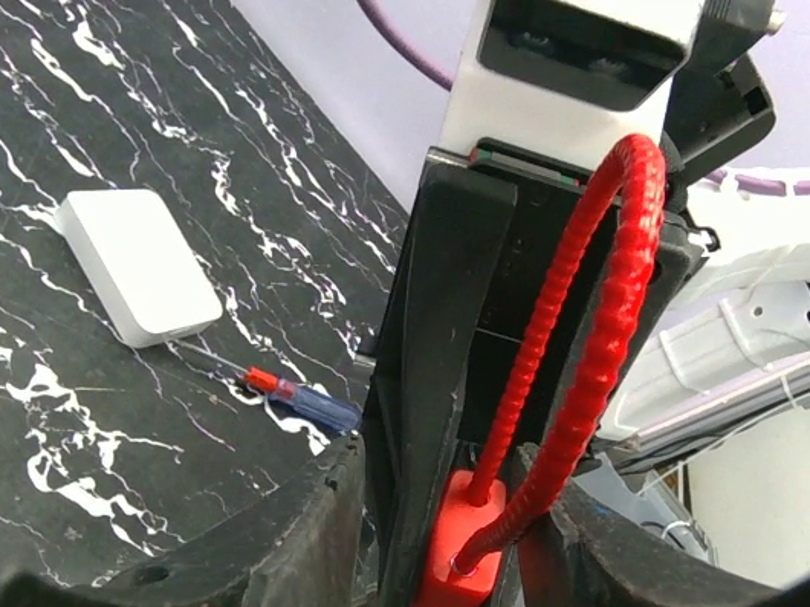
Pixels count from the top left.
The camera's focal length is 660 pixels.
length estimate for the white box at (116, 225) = 10.8 centimetres
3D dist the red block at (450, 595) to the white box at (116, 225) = 37.2 centimetres
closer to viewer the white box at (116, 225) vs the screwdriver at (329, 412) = The white box
